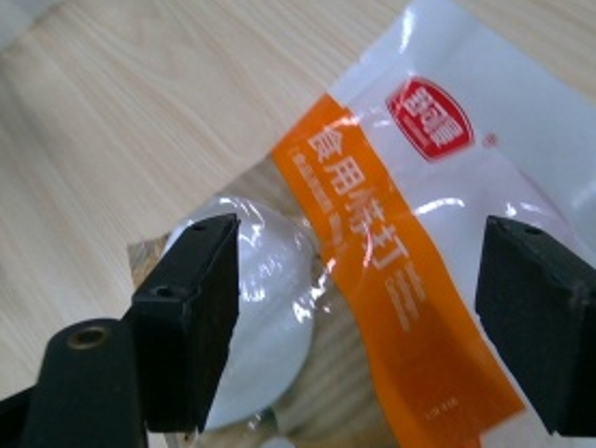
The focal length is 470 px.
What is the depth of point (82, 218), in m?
0.259
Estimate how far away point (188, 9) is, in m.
0.300
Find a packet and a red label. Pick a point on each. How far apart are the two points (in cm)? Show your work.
Packet: pixel (448, 138), depth ≈ 16.5 cm
Red label: pixel (429, 117), depth ≈ 17.5 cm
Difference across the image ≈ 1.1 cm
Depth difference = 17.5 − 16.5 = 1.0 cm
Total distance = √(difference across the image² + depth difference²) = √(1.1² + 1.0²) = 1.5 cm
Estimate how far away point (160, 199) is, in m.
0.253
